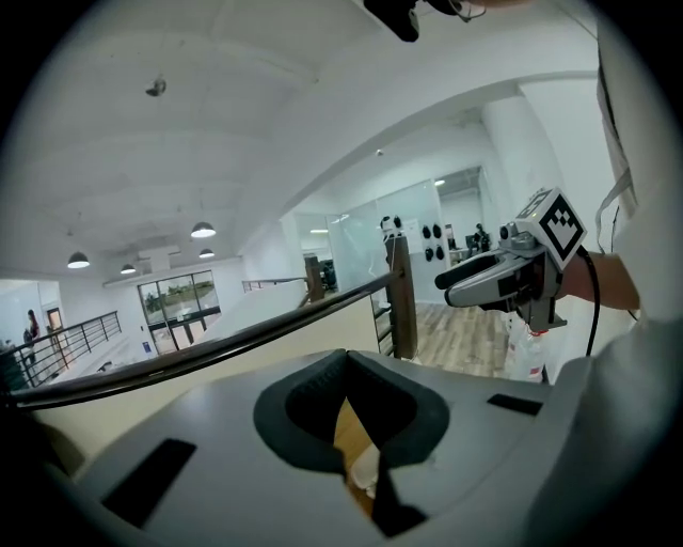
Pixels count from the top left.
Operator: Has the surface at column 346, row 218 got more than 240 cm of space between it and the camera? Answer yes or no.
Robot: yes
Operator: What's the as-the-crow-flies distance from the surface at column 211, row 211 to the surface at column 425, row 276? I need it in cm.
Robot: 572 cm
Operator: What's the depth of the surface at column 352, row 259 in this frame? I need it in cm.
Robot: 426 cm
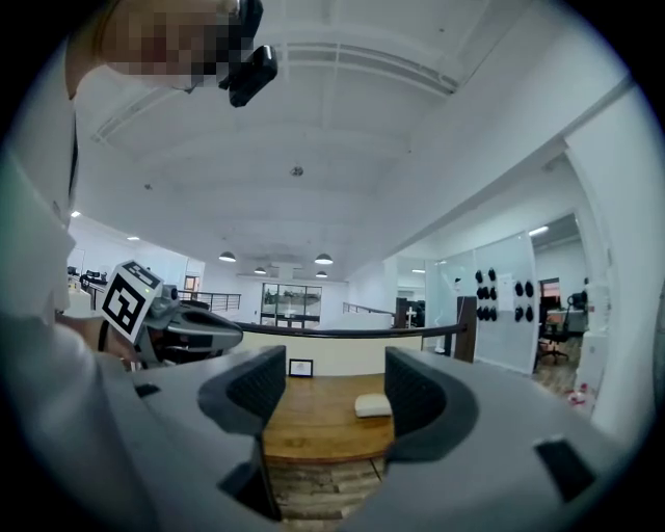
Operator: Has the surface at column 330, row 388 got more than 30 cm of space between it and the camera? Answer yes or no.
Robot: yes
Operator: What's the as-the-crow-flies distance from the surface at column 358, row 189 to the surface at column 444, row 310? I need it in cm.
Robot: 373 cm
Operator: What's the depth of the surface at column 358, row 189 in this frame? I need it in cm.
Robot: 330 cm
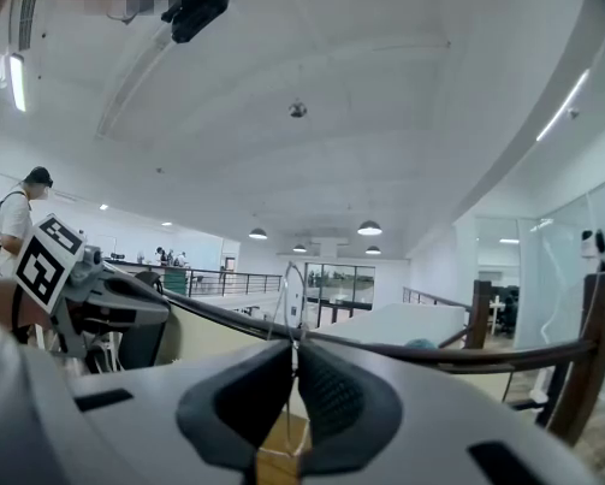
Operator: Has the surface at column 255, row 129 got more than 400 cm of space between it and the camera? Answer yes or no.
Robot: no
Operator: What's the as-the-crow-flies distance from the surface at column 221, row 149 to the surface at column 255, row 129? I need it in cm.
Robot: 100 cm
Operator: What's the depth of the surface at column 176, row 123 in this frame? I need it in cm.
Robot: 256 cm
